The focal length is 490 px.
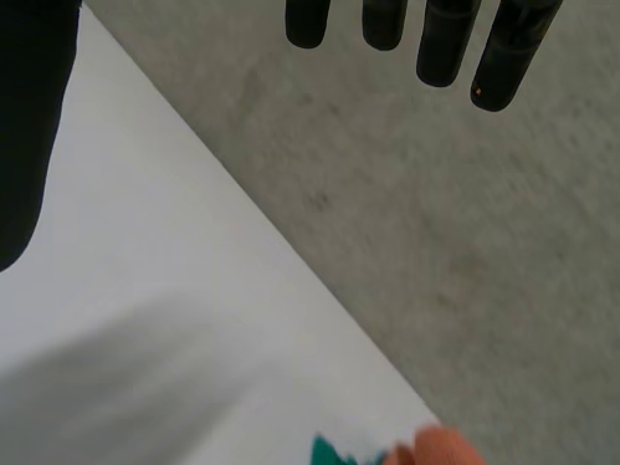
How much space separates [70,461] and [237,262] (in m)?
0.294

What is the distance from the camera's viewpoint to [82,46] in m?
0.600

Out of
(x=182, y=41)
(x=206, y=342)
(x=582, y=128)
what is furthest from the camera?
(x=182, y=41)

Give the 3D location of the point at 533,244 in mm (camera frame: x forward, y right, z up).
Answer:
(597, 267, -14)

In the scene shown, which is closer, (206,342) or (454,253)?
(206,342)

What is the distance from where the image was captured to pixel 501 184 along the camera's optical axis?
60.0 centimetres

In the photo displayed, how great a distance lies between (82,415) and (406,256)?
0.465m

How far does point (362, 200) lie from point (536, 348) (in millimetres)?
280

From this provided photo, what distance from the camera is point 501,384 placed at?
62.7cm

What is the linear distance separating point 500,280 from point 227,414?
40.5cm

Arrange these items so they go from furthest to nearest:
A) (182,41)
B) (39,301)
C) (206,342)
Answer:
(182,41) → (206,342) → (39,301)

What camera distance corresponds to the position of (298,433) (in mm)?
385

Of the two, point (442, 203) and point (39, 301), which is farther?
point (442, 203)

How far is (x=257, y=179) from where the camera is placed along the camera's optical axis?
688 mm

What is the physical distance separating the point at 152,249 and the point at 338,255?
12.37 inches

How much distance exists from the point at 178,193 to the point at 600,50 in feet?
1.623

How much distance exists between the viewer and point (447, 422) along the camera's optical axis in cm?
65.2

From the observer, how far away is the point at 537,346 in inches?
24.01

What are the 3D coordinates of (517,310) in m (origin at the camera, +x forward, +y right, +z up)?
(0.611, 0.253, -0.095)

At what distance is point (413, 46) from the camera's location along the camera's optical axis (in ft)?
1.998

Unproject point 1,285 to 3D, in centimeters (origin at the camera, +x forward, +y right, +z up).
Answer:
(26.7, -17.3, -3.0)

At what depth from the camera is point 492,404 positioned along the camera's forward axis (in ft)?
2.077
